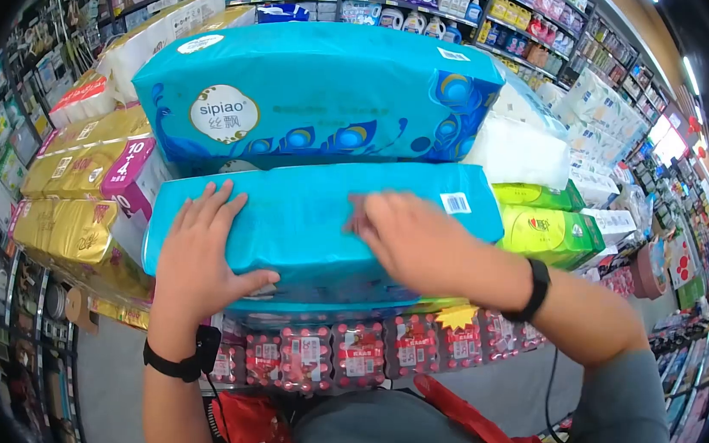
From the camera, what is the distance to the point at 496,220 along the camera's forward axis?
1.194 ft

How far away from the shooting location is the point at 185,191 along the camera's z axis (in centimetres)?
32.6

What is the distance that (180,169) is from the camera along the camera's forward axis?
1.370ft

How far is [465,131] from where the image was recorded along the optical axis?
35.6cm

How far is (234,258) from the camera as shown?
0.288 meters

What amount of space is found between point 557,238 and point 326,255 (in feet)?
1.989

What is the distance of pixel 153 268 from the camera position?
26.7cm

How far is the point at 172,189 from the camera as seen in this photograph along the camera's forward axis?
0.319 meters

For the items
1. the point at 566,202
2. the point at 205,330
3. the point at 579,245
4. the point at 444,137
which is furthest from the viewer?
the point at 566,202

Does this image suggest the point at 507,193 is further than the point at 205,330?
Yes

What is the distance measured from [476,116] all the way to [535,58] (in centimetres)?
296.7

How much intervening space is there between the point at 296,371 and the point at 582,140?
138.7 cm

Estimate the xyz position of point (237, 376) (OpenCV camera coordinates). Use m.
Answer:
(-0.527, 0.689, 0.944)

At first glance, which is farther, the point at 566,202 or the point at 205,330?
the point at 566,202

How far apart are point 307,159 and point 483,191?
28.2 cm

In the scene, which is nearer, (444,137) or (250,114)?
(250,114)

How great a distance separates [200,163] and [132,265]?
0.760ft

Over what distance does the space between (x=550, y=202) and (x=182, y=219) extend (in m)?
0.849

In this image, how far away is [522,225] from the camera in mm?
531

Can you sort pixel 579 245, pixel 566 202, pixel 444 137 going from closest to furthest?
1. pixel 444 137
2. pixel 579 245
3. pixel 566 202

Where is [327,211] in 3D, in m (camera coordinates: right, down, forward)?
(-0.034, -0.013, 0.333)

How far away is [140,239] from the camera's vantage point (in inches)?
11.81

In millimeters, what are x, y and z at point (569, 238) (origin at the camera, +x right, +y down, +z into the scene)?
(586, 46, 541)
